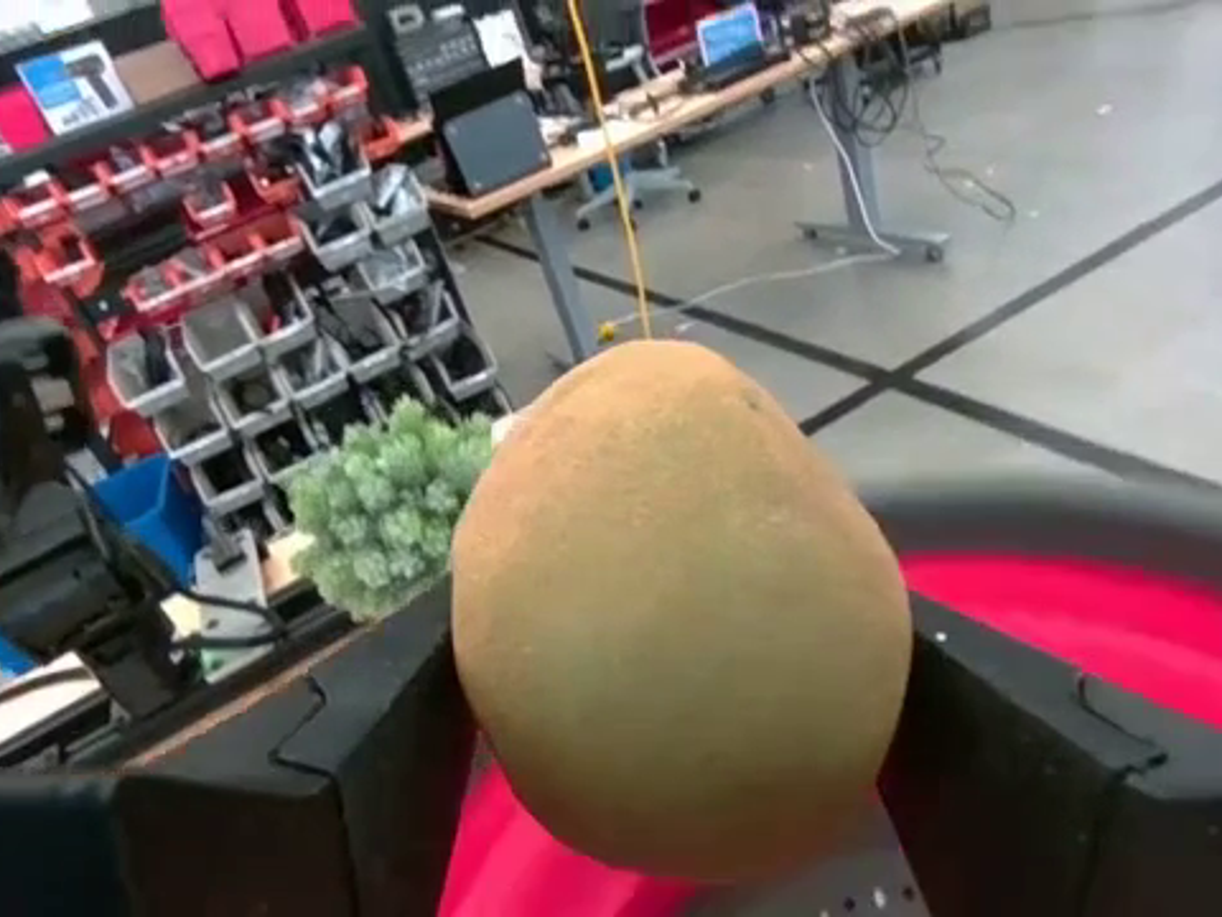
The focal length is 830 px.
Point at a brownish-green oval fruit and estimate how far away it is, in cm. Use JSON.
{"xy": [683, 622], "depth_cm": 7.0}
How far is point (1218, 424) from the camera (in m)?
1.71
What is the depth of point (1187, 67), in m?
3.53
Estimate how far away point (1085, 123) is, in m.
3.35
